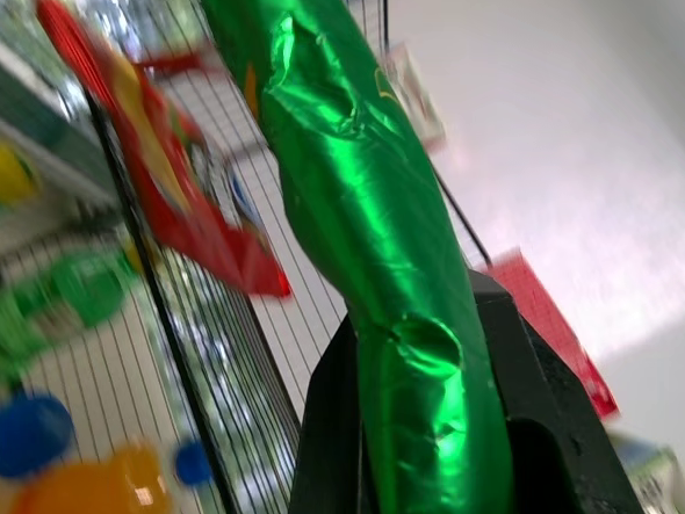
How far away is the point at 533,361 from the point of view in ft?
0.21

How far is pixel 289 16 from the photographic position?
5.9 centimetres

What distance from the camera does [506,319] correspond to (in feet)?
0.23

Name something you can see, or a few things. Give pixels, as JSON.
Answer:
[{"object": "green foil", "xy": [370, 229]}]

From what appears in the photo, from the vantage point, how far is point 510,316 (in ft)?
0.23

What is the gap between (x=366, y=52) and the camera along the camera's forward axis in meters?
0.06

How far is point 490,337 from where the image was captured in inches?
2.62
